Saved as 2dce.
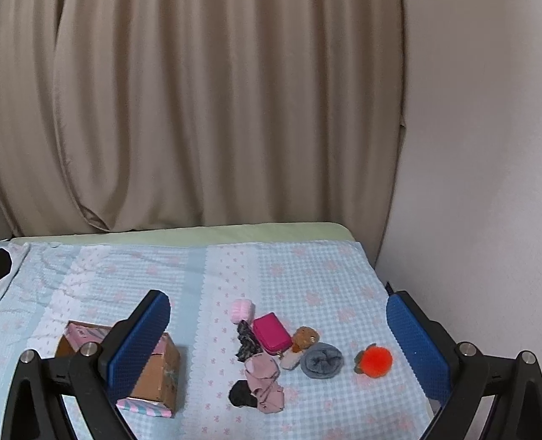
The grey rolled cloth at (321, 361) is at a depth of 47.5 centimeters.
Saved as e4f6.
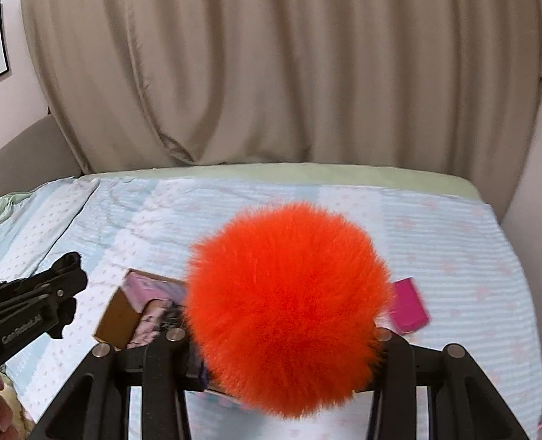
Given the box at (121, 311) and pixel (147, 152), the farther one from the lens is pixel (147, 152).
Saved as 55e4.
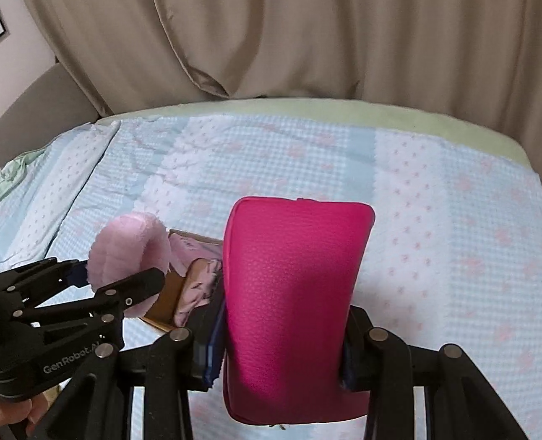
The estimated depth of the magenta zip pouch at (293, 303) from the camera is 8.0 centimeters.
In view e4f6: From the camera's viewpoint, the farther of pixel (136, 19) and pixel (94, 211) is pixel (94, 211).
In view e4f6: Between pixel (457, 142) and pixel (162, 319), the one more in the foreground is pixel (162, 319).
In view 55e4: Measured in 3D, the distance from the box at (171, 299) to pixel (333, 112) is 64.0 centimeters.
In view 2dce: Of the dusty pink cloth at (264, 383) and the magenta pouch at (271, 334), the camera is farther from the magenta pouch.
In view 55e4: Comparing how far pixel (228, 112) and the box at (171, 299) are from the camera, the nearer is the box at (171, 299).
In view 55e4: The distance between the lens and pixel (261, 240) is 8.7 centimeters.
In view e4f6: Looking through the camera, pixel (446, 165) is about 73.7 centimeters away.
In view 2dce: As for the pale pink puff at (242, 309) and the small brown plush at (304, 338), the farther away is the pale pink puff.
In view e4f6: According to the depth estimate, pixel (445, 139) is 68.0 centimeters from the camera.
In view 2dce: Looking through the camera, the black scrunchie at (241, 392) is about 46.0 centimeters away.
